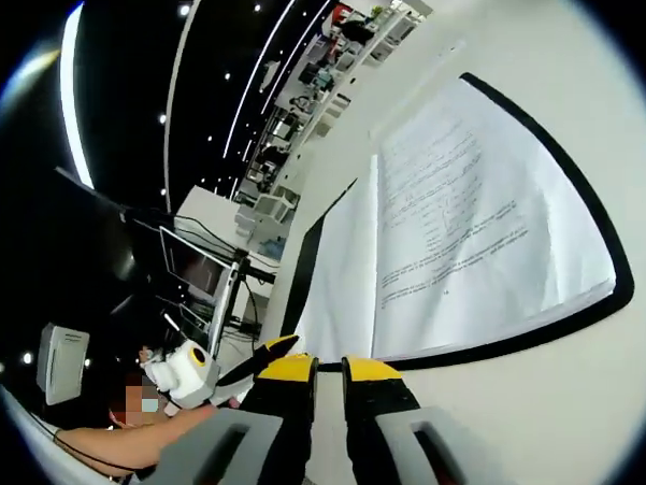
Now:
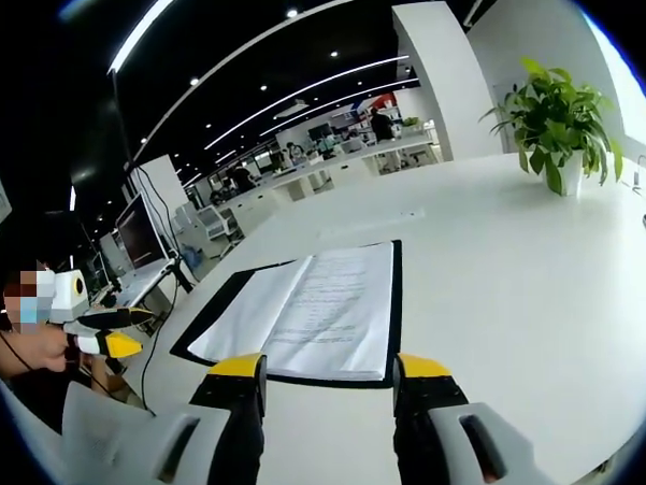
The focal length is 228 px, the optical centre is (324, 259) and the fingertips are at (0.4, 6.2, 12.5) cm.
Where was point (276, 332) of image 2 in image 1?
[386, 282]
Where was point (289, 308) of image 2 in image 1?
[386, 232]
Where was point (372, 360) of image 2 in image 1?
[591, 257]
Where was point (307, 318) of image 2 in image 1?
[424, 233]
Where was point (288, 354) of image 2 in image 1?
[423, 313]
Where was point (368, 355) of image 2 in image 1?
[578, 249]
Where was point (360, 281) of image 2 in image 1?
[463, 136]
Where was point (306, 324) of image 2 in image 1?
[427, 243]
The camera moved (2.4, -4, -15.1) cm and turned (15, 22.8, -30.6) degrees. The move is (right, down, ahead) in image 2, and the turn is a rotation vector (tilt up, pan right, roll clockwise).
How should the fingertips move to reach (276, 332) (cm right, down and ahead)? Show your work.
In image 1: (386, 282)
Lens distortion: too large to triangulate
Depth by eye ≈ 33.4 cm
Right of the camera ≈ -7.4 cm
Down from the camera ≈ 11.3 cm
From the fingertips = (right, down, depth) - fingertips = (-7.4, 11.3, 33.4) - (0.4, 6.2, 12.5) = (-7.8, 5.1, 20.9) cm
Is that point where the fingertips would close? no
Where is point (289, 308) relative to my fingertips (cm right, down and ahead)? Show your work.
In image 1: (386, 232)
Lens distortion: small
Without the rotation = (386, 232) rotated by (-15, -22.8, 30.6) degrees = (287, 301)
Disparity in y = 301 - 308 = -7 px, too small to triangulate
Depth by eye ≈ 38.1 cm
Right of the camera = (x - centre x) · depth / focal length = (289 - 324) · 38.1 / 228 = -5.8 cm
Down from the camera = (y - centre y) · depth / focal length = (308 - 259) · 38.1 / 228 = 8.2 cm
From the fingertips = (right, down, depth) - fingertips = (-5.8, 8.2, 38.1) - (0.4, 6.2, 12.5) = (-6.2, 2.0, 25.6) cm
Is that point where the fingertips would close? no
